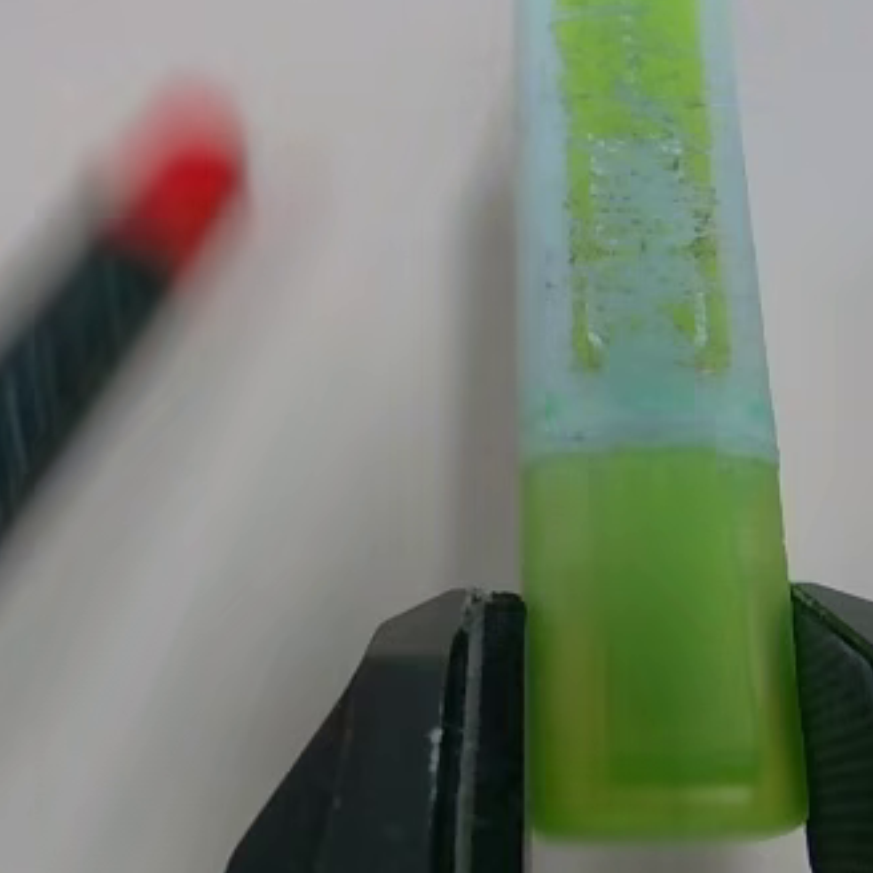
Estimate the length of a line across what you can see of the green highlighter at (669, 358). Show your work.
Actual span: about 2.3 cm
Endpoints: (522, 364), (761, 355)
Span in the image = sqrt((761 - 522)^2 + (364 - 355)^2) = 239 px
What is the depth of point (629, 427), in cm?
9.6
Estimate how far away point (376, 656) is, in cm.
7.8
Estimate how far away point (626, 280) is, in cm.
10.2
